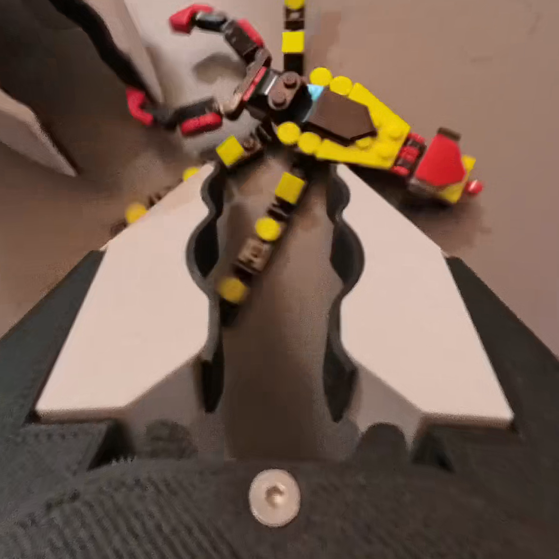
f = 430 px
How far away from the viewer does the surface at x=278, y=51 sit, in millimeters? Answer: about 165 mm
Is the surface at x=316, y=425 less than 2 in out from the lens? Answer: no
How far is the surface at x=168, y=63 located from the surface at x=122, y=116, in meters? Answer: about 0.031 m
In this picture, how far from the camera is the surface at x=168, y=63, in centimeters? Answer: about 16.9 cm
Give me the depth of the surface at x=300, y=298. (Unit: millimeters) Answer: about 156 mm
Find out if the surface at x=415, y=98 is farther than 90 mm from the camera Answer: yes
